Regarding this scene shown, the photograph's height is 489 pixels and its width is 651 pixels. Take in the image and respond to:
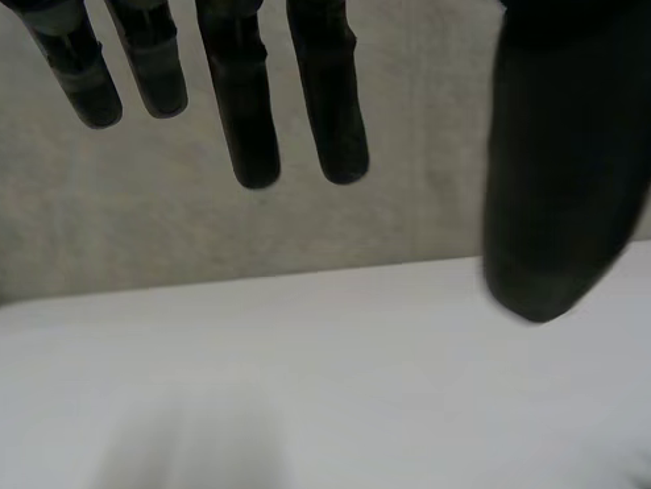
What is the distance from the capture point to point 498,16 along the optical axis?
665 millimetres

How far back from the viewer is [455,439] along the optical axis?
30.5 cm

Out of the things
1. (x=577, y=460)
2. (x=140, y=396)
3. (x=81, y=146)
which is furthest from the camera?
(x=81, y=146)

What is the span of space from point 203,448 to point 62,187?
1.510 ft

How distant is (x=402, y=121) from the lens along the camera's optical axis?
677mm

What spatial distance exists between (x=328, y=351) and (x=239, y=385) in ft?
0.287

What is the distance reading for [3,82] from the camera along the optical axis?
0.612 metres

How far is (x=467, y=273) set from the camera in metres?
0.651

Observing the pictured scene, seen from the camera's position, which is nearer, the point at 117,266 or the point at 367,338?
the point at 367,338

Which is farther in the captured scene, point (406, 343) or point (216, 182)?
point (216, 182)

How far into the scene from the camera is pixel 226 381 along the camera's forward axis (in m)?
0.401

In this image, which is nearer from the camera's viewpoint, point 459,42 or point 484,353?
point 484,353

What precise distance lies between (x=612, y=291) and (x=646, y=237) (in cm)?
27.5

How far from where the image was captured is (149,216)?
66.3cm

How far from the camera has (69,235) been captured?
65.6 centimetres

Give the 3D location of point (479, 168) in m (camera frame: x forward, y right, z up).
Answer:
(0.703, 0.207, 0.103)

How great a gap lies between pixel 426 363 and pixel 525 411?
95 millimetres

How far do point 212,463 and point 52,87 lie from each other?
20.56 inches

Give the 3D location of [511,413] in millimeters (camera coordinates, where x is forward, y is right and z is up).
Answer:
(328, 119, -108)

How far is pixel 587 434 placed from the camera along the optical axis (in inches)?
11.81

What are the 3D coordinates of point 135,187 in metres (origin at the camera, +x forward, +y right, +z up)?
(0.654, -0.241, 0.072)

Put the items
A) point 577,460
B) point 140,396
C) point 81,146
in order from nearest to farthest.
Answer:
point 577,460, point 140,396, point 81,146

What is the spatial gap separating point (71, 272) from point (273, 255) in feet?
0.861
